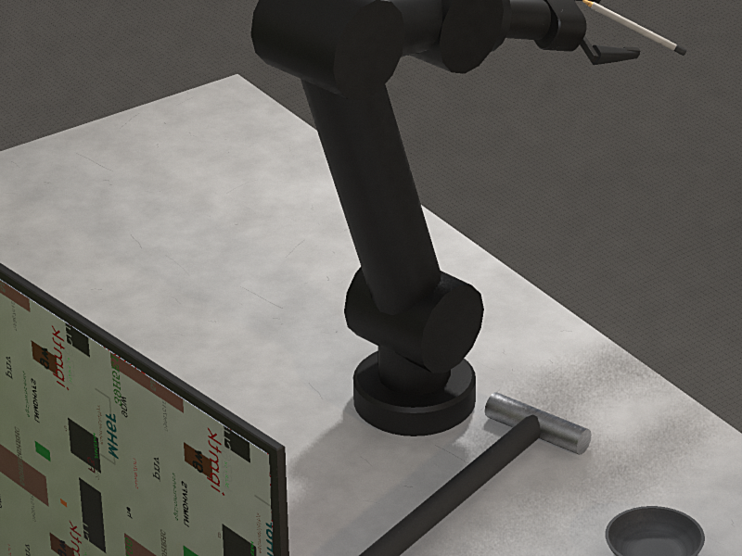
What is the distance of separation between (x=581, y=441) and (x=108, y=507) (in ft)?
2.059

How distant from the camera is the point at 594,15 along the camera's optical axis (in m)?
5.614

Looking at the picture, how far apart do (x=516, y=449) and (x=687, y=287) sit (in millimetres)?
2079

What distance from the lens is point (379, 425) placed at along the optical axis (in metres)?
2.756

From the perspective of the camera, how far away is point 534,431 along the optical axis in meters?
2.724

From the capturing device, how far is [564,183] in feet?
16.545

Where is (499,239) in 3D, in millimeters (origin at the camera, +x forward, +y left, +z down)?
(4879, -227, -68)

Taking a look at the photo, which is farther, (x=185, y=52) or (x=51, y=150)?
(x=185, y=52)

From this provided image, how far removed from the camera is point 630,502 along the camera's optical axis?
8.713 feet

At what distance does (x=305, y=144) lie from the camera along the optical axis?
3259 mm

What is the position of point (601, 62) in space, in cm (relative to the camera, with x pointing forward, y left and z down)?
(277.1, -23.1, -21.6)

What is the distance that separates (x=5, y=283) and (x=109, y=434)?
15.4 centimetres

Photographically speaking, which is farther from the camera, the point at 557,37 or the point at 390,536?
the point at 557,37

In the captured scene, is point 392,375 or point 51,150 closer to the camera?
point 392,375

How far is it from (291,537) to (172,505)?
463 millimetres

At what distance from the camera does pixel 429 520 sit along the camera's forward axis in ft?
8.548

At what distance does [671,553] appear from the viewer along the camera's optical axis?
258.1 centimetres
